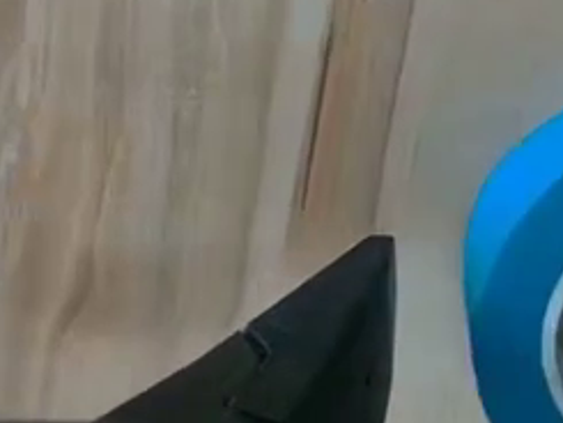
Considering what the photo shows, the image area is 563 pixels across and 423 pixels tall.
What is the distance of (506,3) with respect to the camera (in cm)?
11.0

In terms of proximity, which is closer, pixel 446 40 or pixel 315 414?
pixel 315 414

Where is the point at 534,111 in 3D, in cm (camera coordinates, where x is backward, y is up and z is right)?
(-11.5, 1.6, 4.1)

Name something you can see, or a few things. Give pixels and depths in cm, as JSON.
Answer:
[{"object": "blue tape roll", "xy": [511, 270], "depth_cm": 9.7}]

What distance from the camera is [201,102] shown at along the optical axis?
12.2cm

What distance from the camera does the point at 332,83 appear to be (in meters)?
0.118

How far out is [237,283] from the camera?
0.131m

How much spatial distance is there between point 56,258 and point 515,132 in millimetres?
78

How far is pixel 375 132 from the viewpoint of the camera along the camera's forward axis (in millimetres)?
120

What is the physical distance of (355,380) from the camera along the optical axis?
0.081 m

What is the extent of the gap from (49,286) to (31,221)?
0.011 m

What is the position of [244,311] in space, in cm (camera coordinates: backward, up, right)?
(-13.2, -1.7, -0.5)

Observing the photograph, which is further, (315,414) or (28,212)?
(28,212)

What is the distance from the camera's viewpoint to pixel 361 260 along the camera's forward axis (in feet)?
0.310

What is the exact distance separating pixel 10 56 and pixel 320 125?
0.048 m

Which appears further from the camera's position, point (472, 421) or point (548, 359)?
point (472, 421)

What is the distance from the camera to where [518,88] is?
11.4 cm

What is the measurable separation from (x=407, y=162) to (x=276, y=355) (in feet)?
0.187
